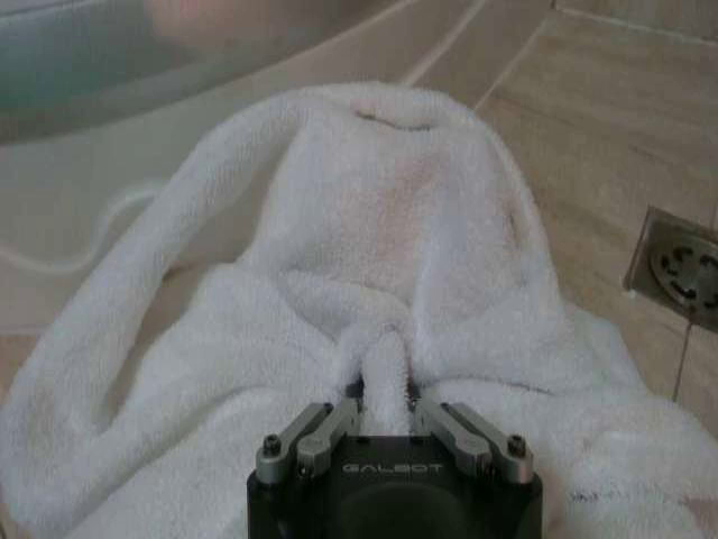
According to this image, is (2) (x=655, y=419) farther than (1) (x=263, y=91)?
No

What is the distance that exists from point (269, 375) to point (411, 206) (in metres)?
0.12

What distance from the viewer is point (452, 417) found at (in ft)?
0.57

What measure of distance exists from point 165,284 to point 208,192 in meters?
0.07

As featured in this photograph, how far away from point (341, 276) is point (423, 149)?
0.08 metres

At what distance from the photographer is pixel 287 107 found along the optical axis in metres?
0.23

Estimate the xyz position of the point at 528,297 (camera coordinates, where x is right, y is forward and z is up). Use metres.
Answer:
(0.097, 0.212, -0.009)

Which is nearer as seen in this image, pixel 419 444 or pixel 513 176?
pixel 419 444

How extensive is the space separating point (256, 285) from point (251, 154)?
2.44 inches

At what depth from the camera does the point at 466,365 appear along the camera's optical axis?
21.2 centimetres

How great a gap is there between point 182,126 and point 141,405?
15.8cm

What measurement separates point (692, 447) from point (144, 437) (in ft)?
0.92

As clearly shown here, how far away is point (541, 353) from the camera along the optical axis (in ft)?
0.67

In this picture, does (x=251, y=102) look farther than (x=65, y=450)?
Yes

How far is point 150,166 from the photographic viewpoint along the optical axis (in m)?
0.28

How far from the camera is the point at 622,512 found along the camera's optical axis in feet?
0.55

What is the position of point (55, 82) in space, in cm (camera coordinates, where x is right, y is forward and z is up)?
(-21.3, 25.1, 10.1)

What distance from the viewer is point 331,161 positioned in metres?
0.22

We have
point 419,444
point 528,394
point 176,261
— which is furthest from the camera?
point 176,261

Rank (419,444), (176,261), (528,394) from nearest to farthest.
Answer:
(419,444) → (528,394) → (176,261)

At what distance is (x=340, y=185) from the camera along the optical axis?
0.22 m

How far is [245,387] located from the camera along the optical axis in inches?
8.58

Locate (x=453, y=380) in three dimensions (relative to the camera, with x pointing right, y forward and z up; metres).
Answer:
(0.053, 0.215, -0.045)
